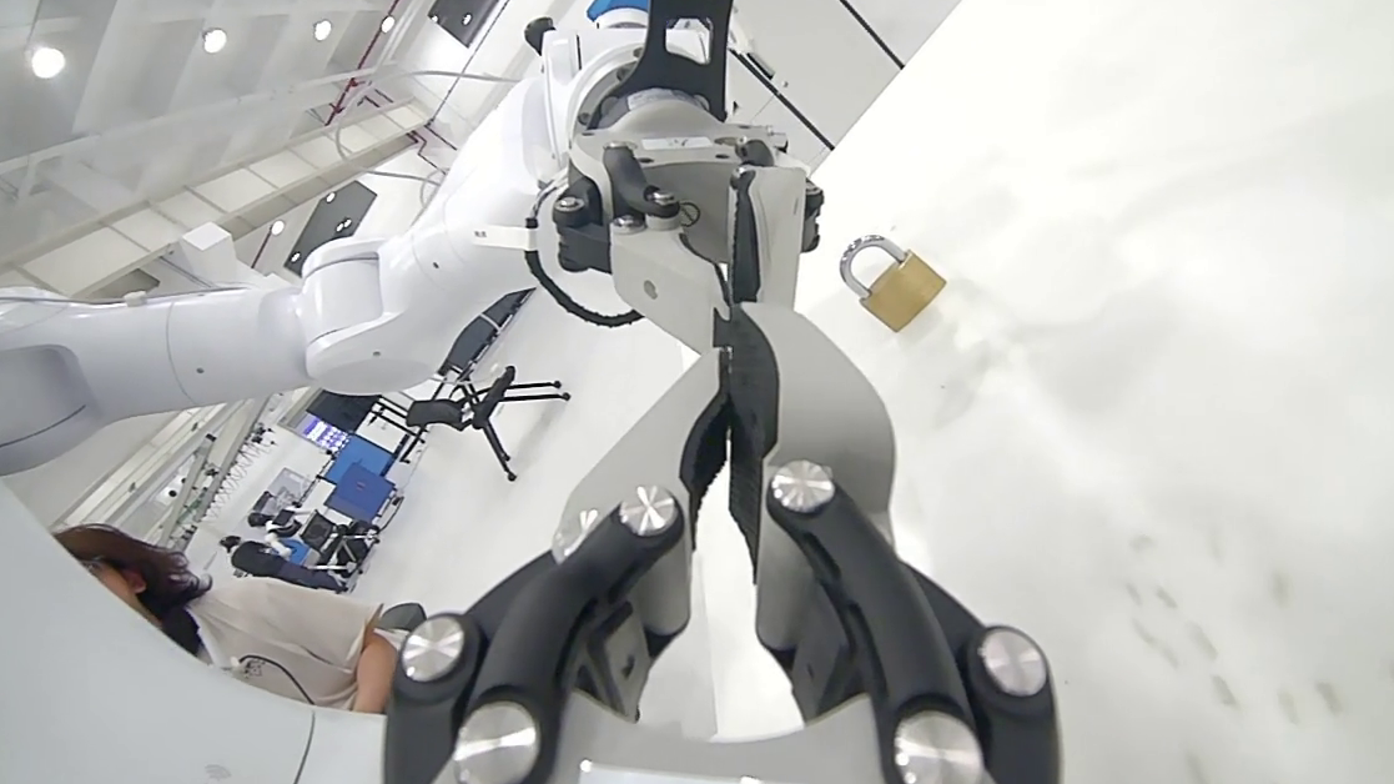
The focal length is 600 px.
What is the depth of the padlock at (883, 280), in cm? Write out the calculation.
Physical span ~ 4.2 cm
Edges: (861, 303), (911, 252)
Span in the image = sqrt((911 - 861)**2 + (303 - 252)**2) = 71 px
Depth = focal length * physical span / span in the image = 600 * 4.2 / 71 = 35.5 cm
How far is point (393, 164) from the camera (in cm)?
595.1
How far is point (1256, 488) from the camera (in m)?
0.18
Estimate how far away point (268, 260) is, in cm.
590.3
